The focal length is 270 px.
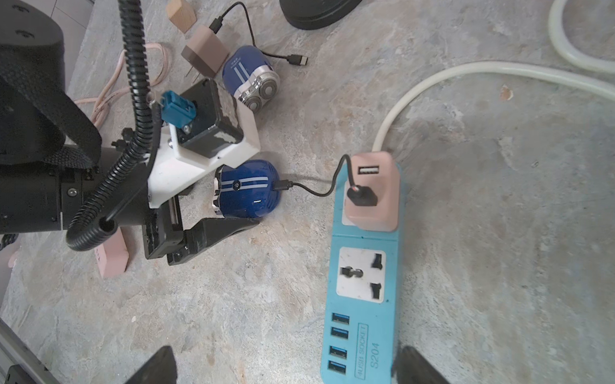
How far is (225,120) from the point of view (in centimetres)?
16.8

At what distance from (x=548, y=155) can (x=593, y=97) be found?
0.142 ft

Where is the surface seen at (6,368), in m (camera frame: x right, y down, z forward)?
(-0.531, 0.290, 0.416)

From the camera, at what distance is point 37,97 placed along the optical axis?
0.12m

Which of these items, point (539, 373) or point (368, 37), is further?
point (368, 37)

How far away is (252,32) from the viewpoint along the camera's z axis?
1.115 feet

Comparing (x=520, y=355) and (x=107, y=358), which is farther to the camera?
(x=107, y=358)

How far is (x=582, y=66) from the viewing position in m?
0.21

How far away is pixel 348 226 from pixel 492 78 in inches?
6.16

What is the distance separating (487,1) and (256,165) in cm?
23.4

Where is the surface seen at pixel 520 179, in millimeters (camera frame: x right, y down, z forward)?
(149, -8, 205)

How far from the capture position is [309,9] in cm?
30.2

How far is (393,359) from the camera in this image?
0.18 m

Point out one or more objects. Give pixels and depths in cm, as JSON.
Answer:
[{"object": "teal plastic power strip", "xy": [366, 303], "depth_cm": 19.6}]

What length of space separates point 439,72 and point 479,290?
0.532 ft

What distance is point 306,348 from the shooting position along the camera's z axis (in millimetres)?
233

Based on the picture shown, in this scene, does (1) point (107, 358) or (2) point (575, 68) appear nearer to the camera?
(2) point (575, 68)

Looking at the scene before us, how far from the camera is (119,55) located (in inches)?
19.53
